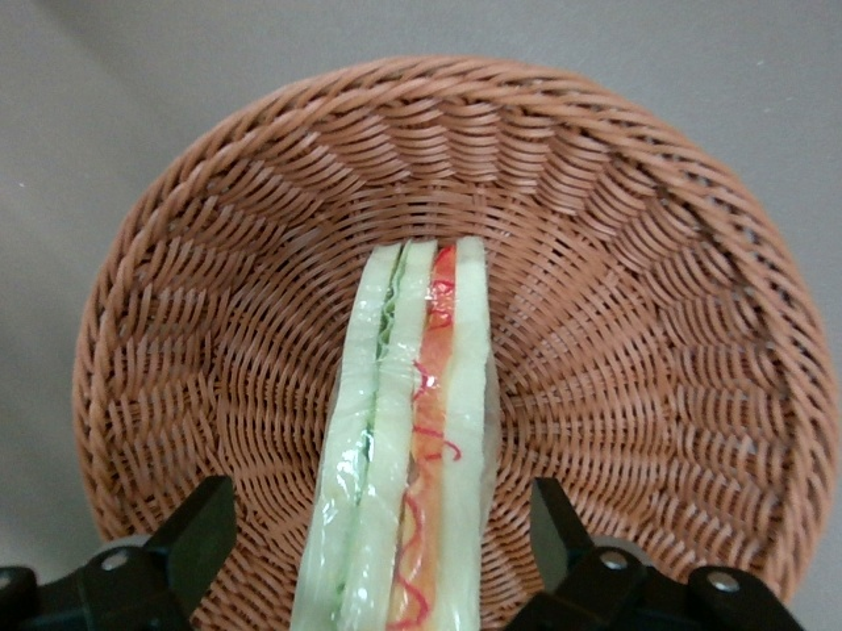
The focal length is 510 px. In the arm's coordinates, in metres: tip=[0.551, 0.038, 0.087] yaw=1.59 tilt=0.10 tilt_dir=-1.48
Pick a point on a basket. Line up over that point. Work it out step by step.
Basket: at (667, 387)
Spot straight below the gripper: (386, 485)
Gap right in the image ≈ 0.113 m
Gap up in the image ≈ 0.012 m
Image right, in the arm's axes = (cos(yaw), sin(yaw)) = (cos(1.59), sin(1.59)) = (-0.019, 1.000)
Image up, in the arm's axes = (-sin(yaw), cos(yaw)) = (-1.000, -0.019)
Move = gap right * image right + gap up * image up = 0.113 * (-0.019, 1.000) + 0.012 * (-1.000, -0.019) = (-0.014, 0.113) m
Target = tip + move = (0.551, 0.038) + (-0.014, 0.113) = (0.537, 0.151) m
Distance to move = sqrt((-0.014)^2 + 0.113^2) = 0.114 m
Lined up before the move (within 0.02 m)? 0.114 >= 0.02, so no
